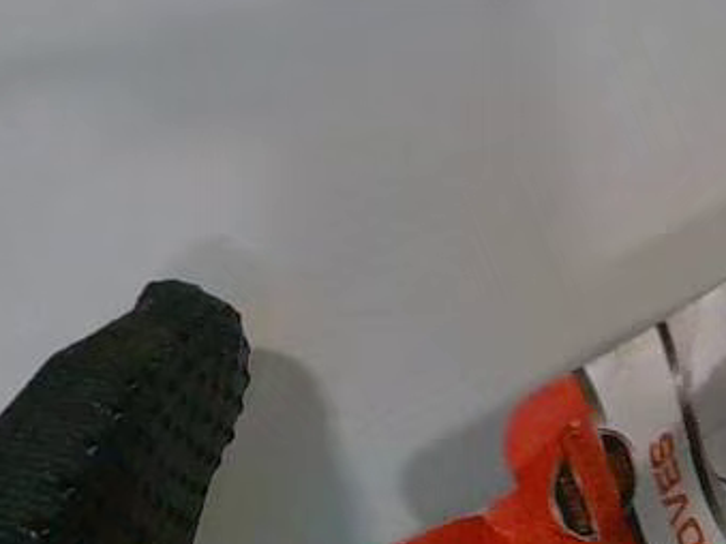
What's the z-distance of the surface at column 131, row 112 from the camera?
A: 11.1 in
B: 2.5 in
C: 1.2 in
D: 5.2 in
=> D
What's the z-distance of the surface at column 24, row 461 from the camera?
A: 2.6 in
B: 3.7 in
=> A
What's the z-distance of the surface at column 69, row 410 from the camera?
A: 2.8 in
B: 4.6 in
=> A
